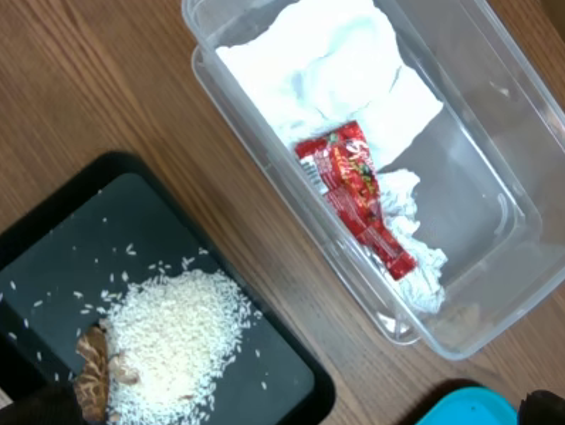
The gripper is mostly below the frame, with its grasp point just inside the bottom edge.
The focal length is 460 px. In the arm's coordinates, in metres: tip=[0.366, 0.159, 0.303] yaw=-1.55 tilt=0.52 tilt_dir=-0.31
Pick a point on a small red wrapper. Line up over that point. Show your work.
Small red wrapper: at (334, 157)
Spot straight below the gripper: (236, 298)
Error right in the picture ~ 0.076 m
Error up in the picture ~ 0.117 m
Picture right, in the arm's axes = (cos(yaw), sin(yaw)) = (cos(-1.55), sin(-1.55)) = (0.021, -1.000)
Picture up, in the arm's axes = (-sin(yaw), cos(yaw)) = (1.000, 0.021)
Move = error right * picture right + error up * picture up = 0.076 * (0.021, -1.000) + 0.117 * (1.000, 0.021) = (0.119, -0.074) m
Target = tip + move = (0.366, 0.159) + (0.119, -0.074) = (0.485, 0.085) m
Length of the move = sqrt(0.119**2 + (-0.074)**2) = 0.140 m
Already lined up (within 0.02 m)? 0.140 >= 0.02, so no
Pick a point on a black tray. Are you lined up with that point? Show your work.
Black tray: at (60, 253)
Spot straight below the gripper: (236, 298)
Error right in the picture ~ -0.143 m
Error up in the picture ~ 0.036 m
Picture right, in the arm's axes = (cos(yaw), sin(yaw)) = (cos(-1.55), sin(-1.55)) = (0.021, -1.000)
Picture up, in the arm's axes = (-sin(yaw), cos(yaw)) = (1.000, 0.021)
Move = error right * picture right + error up * picture up = -0.143 * (0.021, -1.000) + 0.036 * (1.000, 0.021) = (0.033, 0.144) m
Target = tip + move = (0.366, 0.159) + (0.033, 0.144) = (0.399, 0.303) m
Length of the move = sqrt(0.033**2 + 0.144**2) = 0.148 m
Lined up (within 0.02 m)? 0.148 >= 0.02, so no
